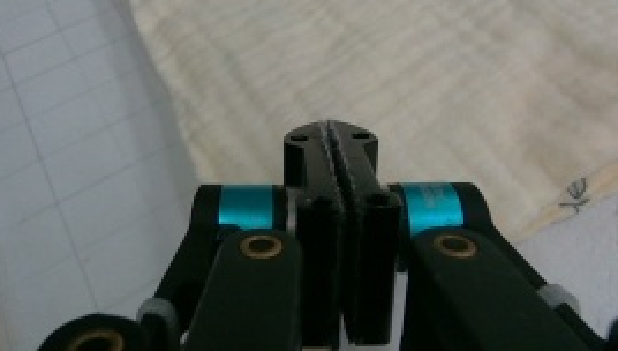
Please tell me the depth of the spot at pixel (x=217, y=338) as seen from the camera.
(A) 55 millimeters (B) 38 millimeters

A

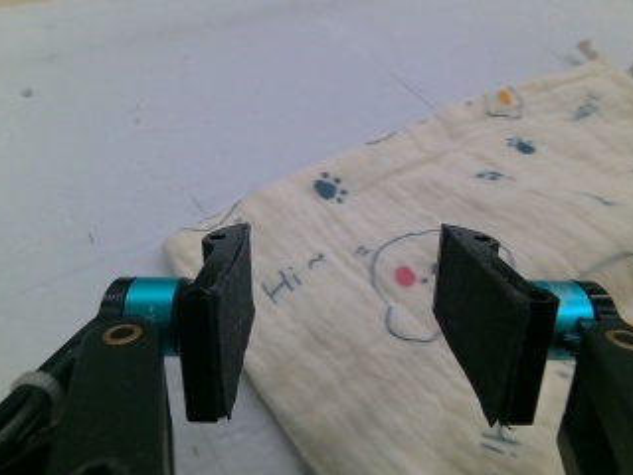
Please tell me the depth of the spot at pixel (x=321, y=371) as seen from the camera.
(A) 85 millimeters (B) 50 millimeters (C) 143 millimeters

C

